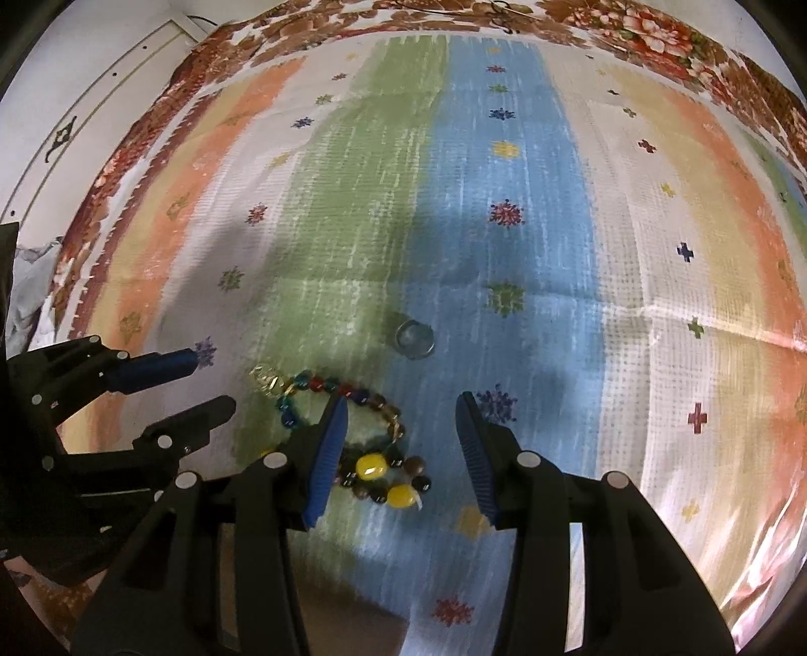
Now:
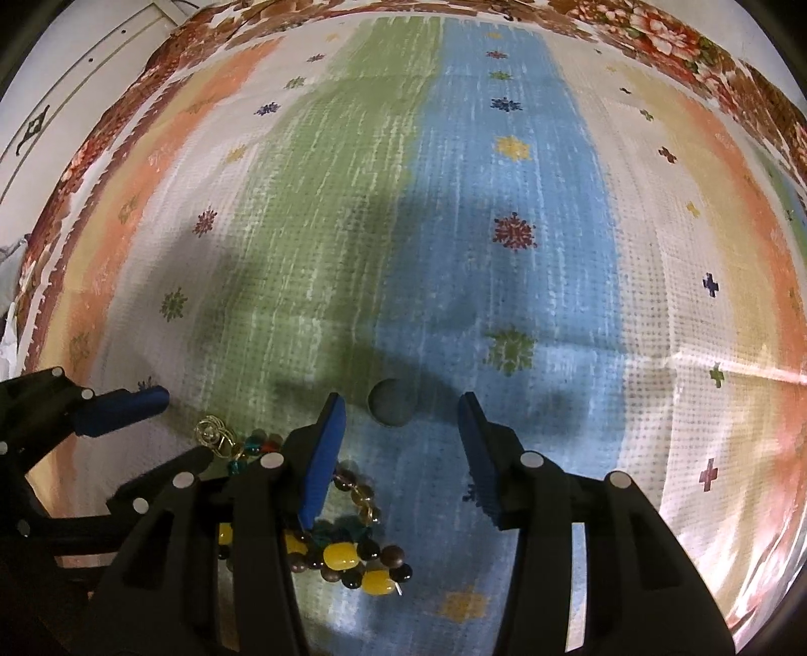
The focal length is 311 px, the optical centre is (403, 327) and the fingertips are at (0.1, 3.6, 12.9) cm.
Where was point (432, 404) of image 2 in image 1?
[446, 341]
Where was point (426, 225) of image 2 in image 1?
[438, 211]
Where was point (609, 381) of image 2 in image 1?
[588, 323]
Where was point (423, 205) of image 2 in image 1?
[435, 197]
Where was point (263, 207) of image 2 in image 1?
[308, 202]
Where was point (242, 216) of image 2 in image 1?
[290, 209]
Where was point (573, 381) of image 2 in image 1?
[557, 322]
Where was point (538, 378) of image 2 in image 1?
[529, 319]
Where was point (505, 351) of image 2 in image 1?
[501, 298]
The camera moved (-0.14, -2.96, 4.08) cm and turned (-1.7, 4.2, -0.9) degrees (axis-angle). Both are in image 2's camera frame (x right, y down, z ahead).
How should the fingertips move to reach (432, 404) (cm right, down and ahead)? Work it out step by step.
Same point in image 1: (446, 341)
Lens distortion: small
Without the rotation = (446, 341) rotated by (1.7, -4.2, 0.9) degrees = (423, 332)
Shift in y = 332 - 404 = -72 px
Pixels from centre = 332 - 327 = 5 px
Depth = (focal length * move down - pixels from centre * move ahead) / shift = (311 * (-2.96) - 5 * 4.08) / (-72) = (-920.56 - 20.4) / (-72) = -940.96 / (-72) = 13.1 cm
Right of the camera = (x - centre x) * depth / focal length = (432 - 403) * 13.1 / 311 = 1.2 cm
Down from the camera = (y - centre y) * depth / focal length = (404 - 327) * 13.1 / 311 = 3.2 cm
Offset = (right, down, depth) - fingertips = (1.2, 3.2, 13.1) - (0.1, 3.6, 12.9) = (1.1, -0.4, 0.2) cm
Would closing now pinch that exact spot? yes
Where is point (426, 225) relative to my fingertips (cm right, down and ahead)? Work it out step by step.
Same point in image 1: (438, 211)
Lens distortion: too large to triangulate
Depth by eye: about 14.6 cm
Right of the camera: about 1.1 cm
Down from the camera: about -5.0 cm
Offset = (right, down, depth) - fingertips = (1.1, -5.0, 14.6) - (0.1, 3.6, 12.9) = (1.0, -8.6, 1.7) cm
Would closing now pinch that exact spot? no
